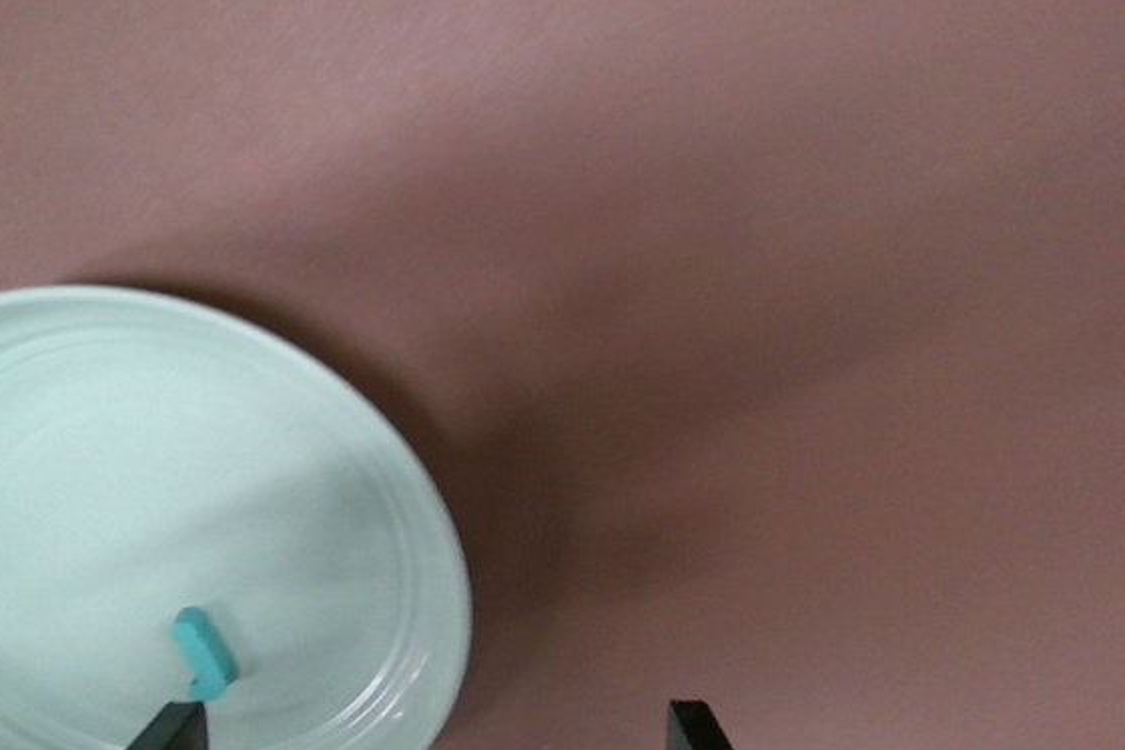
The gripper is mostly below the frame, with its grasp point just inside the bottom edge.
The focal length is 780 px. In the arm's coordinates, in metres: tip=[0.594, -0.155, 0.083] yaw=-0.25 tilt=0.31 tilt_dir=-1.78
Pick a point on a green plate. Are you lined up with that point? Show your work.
Green plate: at (85, 476)
Going straight down, the gripper lands at: (450, 557)
Gap right in the image: about -0.110 m
Gap up in the image: about 0.018 m
Image right, in the arm's axes = (cos(yaw), sin(yaw)) = (cos(-0.25), sin(-0.25)) = (0.969, -0.247)
Image up, in the arm's axes = (-sin(yaw), cos(yaw)) = (0.247, 0.969)
Move = gap right * image right + gap up * image up = -0.110 * (0.969, -0.247) + 0.018 * (0.247, 0.969) = (-0.102, 0.045) m
New position = tip + move = (0.594, -0.155) + (-0.102, 0.045) = (0.492, -0.110) m
Distance to move = sqrt((-0.102)^2 + 0.045^2) = 0.111 m
Lined up (within 0.02 m)? 0.111 >= 0.02, so no
